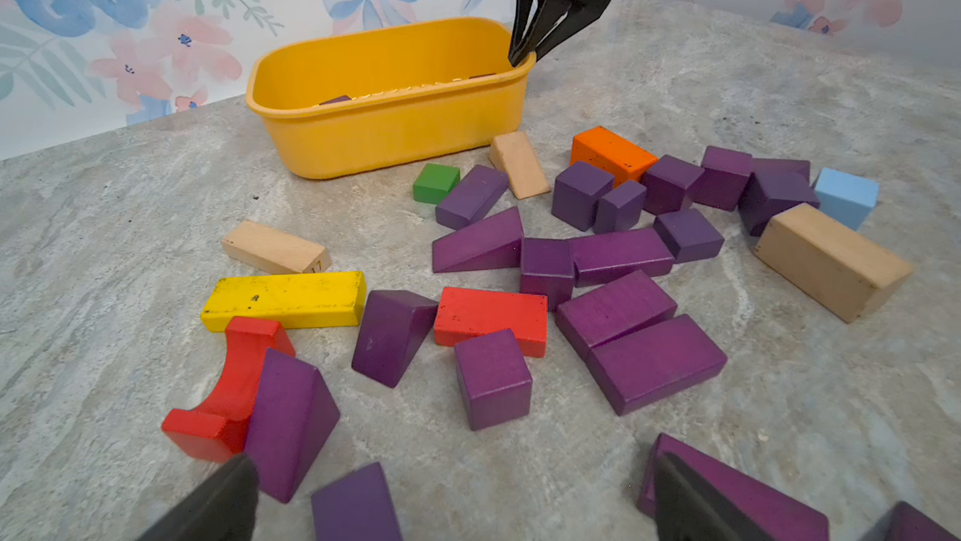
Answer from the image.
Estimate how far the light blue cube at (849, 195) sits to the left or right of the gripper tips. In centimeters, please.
Right: 24.3 cm.

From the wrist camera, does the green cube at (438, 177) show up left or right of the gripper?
Left.

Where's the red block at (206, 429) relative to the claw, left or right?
Left.

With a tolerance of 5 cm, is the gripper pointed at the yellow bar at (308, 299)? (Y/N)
N.

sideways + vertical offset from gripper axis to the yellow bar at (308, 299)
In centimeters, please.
Left: 8.6 cm / down: 5.1 cm.

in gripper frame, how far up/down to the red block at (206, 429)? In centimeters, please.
Down: 5.9 cm.

